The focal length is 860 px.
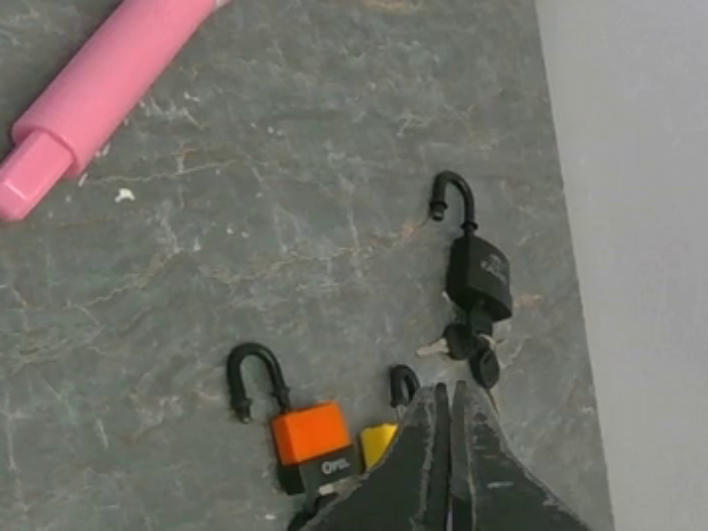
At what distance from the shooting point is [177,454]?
419 millimetres

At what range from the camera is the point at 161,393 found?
16.58 inches

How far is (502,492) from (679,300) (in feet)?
2.474

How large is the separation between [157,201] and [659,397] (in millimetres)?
543

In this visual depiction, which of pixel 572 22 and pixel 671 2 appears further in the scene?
pixel 572 22

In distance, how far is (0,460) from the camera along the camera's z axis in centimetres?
35.7

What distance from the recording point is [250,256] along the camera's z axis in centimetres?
48.6

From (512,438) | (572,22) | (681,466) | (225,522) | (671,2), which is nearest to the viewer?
(225,522)

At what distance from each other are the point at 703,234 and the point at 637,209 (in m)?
0.071

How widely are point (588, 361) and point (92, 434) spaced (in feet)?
1.738

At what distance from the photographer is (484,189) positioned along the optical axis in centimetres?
70.6

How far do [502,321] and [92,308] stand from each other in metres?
0.364

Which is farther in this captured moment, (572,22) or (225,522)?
(572,22)

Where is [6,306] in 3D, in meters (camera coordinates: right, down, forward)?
(-0.141, 0.017, 0.374)

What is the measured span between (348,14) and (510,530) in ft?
1.858

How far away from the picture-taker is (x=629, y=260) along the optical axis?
32.45 inches

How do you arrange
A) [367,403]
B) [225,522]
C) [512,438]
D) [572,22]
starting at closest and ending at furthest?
1. [225,522]
2. [367,403]
3. [512,438]
4. [572,22]

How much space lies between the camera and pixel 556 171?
82.4cm

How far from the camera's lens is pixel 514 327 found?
2.279ft

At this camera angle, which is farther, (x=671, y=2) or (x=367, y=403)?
(x=671, y=2)

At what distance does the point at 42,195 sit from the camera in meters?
0.375

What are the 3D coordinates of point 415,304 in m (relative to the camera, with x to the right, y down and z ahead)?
(0.044, 0.027, 0.596)

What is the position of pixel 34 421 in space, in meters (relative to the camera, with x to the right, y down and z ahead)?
(-0.130, 0.065, 0.371)
